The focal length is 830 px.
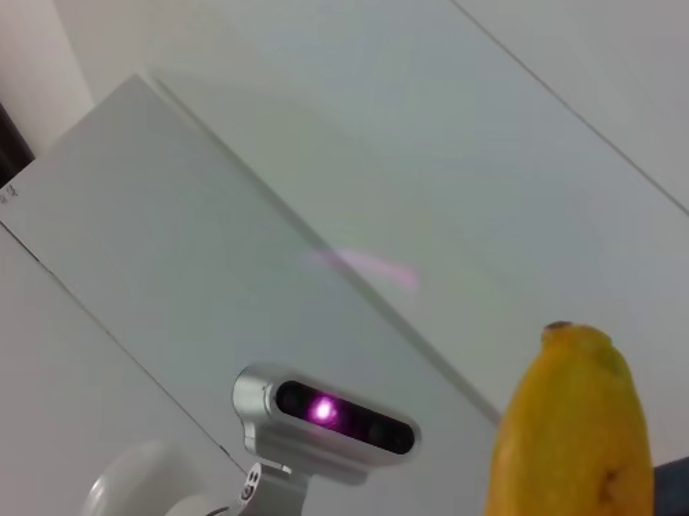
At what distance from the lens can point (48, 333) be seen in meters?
1.448

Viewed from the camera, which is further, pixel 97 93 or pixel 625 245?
pixel 97 93

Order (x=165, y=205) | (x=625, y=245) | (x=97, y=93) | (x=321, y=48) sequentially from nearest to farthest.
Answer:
(x=625, y=245)
(x=321, y=48)
(x=165, y=205)
(x=97, y=93)

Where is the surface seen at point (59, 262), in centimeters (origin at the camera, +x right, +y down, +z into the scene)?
(-49.8, 0.8, 146.5)

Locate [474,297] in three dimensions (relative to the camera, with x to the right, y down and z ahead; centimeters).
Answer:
(17.4, 5.3, 110.7)

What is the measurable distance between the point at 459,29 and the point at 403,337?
81.0 cm

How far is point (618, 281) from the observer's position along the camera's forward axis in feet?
2.646

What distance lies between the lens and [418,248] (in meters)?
1.132

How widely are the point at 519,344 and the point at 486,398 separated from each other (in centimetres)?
30.8

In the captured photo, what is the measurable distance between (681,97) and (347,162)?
57.0 centimetres

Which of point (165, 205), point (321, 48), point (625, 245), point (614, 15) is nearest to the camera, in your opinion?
point (614, 15)

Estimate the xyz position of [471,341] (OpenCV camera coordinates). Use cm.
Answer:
(19.2, 12.6, 124.2)

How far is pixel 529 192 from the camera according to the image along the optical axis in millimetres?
811

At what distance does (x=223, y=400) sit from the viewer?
1436 millimetres

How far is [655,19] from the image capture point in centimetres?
54.7

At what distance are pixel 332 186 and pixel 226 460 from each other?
531 millimetres

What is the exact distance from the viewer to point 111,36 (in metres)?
1.484

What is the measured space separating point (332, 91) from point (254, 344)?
601 millimetres

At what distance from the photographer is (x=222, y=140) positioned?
4.774ft

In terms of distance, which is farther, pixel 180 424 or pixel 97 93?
pixel 97 93

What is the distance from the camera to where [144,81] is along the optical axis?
1.505m

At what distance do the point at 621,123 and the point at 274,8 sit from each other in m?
0.450
